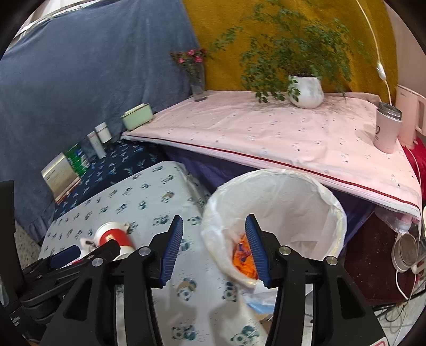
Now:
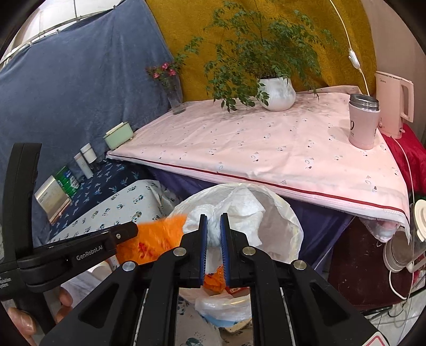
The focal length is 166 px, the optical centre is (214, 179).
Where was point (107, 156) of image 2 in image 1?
[123, 136]
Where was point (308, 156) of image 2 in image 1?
[343, 152]
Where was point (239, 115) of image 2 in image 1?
[268, 107]
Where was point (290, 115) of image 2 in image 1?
[319, 114]
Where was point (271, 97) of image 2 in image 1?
[303, 94]
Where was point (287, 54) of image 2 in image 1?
[322, 57]
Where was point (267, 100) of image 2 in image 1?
[297, 96]
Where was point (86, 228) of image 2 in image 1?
[103, 208]
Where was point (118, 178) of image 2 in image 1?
[135, 160]
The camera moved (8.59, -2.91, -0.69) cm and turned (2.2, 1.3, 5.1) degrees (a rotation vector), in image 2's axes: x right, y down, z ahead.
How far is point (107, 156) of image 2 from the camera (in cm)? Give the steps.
In image 1: (123, 136)
Lens distortion: too large to triangulate
Estimated depth ≈ 96.1 cm
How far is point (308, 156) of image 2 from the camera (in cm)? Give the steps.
In image 1: (343, 152)
Lens distortion: too large to triangulate
Estimated depth ≈ 30.6 cm
